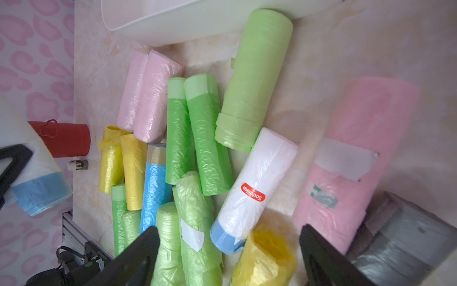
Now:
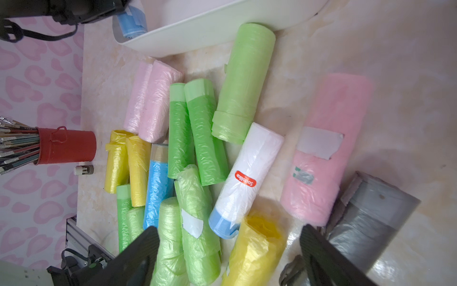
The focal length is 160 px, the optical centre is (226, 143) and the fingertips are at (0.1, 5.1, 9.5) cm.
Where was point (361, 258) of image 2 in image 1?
out of view
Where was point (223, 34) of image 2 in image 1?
[230, 22]
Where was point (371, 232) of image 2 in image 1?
[404, 270]
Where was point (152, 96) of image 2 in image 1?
[148, 92]
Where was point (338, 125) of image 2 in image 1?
[372, 142]
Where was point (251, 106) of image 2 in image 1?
[262, 109]
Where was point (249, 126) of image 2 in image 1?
[259, 132]
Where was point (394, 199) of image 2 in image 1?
[437, 235]
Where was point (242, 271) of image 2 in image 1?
out of view
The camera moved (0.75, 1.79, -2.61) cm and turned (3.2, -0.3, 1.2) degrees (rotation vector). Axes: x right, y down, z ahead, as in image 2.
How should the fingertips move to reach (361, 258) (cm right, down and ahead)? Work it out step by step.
Match in image 1: out of view, so can't triangulate
Estimated depth ≈ 14.2 cm
Right of the camera ≈ 12.1 cm
Down from the camera ≈ 9.5 cm
From the fingertips = (right, down, depth) - fingertips = (12.1, 9.5, 14.2) - (0.1, 5.1, 9.5) = (12.0, 4.4, 4.7) cm
Between the fingers? no
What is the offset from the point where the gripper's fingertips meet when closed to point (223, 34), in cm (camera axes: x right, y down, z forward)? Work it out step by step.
Match in image 1: (230, 22)
Lens distortion: small
Corrected for the turn = (230, 22) rotated by (-3.2, 0.3, -1.2) degrees = (228, 35)
Parallax in x = 228 - 223 = 5 px, too small to triangulate
Estimated depth ≈ 22.8 cm
Right of the camera ≈ -0.5 cm
Down from the camera ≈ -14.4 cm
From the fingertips = (right, down, depth) - fingertips = (-0.5, -14.4, 22.8) - (0.1, 5.1, 9.5) = (-0.6, -19.5, 13.3) cm
Between the fingers? no
